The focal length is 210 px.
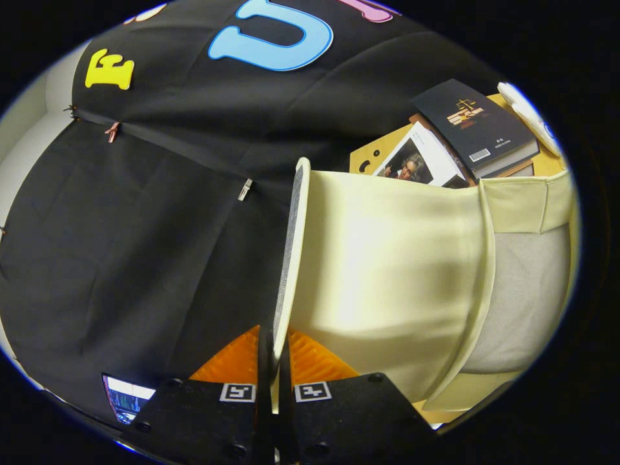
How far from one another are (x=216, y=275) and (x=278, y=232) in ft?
1.032

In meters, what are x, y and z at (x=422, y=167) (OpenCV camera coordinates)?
(0.200, -0.129, 0.317)

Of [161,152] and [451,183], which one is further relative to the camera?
[161,152]

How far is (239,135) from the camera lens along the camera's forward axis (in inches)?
26.68

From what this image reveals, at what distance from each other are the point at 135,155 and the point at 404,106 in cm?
96.3

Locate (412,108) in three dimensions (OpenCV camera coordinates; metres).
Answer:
(0.334, -0.431, 0.479)

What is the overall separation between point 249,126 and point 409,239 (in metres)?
0.699

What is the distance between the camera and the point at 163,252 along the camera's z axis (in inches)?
22.22

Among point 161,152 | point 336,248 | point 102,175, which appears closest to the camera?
point 336,248

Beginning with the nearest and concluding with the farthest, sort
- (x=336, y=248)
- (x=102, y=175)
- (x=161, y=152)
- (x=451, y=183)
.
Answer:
(x=336, y=248) → (x=451, y=183) → (x=102, y=175) → (x=161, y=152)

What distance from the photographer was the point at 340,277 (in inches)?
6.22

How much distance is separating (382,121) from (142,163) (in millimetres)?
863

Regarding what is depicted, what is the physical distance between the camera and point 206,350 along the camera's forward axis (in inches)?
21.73

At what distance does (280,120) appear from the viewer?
614mm

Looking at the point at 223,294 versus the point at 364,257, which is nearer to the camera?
the point at 364,257

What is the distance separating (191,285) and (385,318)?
0.638 meters

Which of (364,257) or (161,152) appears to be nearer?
(364,257)

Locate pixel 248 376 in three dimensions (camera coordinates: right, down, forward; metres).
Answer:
(-0.024, 0.075, 0.071)

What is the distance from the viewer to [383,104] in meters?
0.503

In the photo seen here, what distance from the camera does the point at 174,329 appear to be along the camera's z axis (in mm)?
513

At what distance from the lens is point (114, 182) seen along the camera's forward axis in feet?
1.622

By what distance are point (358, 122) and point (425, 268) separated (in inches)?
23.87

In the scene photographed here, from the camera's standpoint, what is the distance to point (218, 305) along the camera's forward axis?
62.7 centimetres
